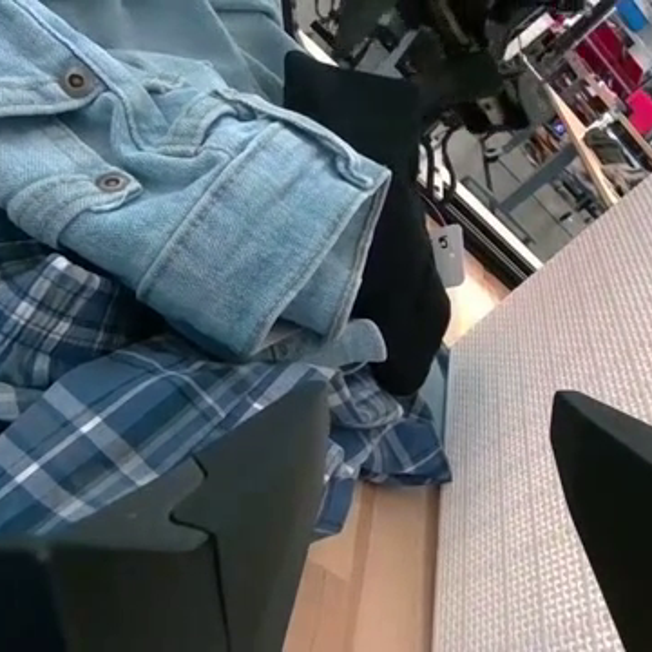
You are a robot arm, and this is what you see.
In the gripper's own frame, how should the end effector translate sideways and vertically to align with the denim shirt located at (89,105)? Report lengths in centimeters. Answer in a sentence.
To line the gripper up with the denim shirt located at (89,105) in its own frame, it should move 10.1 cm left and 5.5 cm up.
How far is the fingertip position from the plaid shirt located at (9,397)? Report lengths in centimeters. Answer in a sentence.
The Euclidean distance from the gripper fingertips to the plaid shirt located at (9,397) is 11.7 cm.
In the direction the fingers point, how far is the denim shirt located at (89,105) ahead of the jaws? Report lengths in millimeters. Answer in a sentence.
Only counting the approach direction, the denim shirt located at (89,105) is forward of the fingertip plane by 96 mm.
